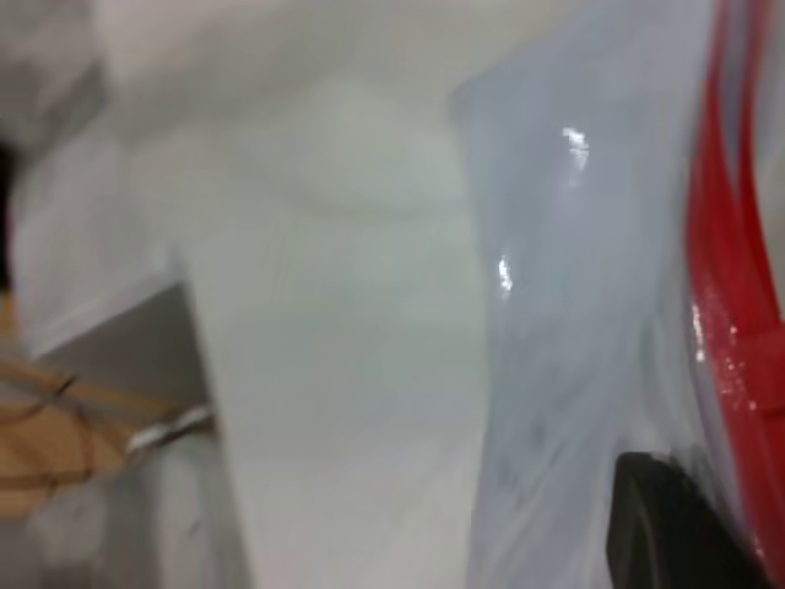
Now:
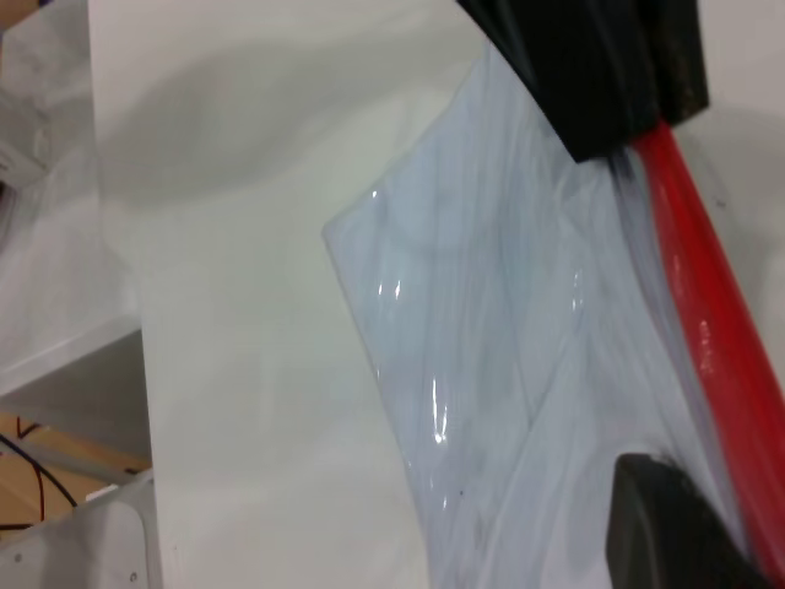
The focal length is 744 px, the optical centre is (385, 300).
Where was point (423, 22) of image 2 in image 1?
out of view
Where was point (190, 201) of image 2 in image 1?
[237, 168]
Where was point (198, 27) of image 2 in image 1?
out of view
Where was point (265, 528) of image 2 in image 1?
[346, 503]
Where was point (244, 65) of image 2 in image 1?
[280, 17]
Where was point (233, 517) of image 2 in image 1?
[313, 492]
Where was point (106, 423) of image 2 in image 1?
[145, 373]
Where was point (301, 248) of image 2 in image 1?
[358, 215]
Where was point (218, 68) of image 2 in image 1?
[253, 20]
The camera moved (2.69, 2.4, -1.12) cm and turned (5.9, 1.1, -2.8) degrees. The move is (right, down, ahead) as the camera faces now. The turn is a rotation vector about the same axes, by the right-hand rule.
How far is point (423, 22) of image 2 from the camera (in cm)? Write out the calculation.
In image 1: out of view, so can't triangulate
Depth by eye ≈ 45.0 cm
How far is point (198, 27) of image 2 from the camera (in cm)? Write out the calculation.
In image 1: out of view, so can't triangulate
Depth by eye ≈ 54.7 cm
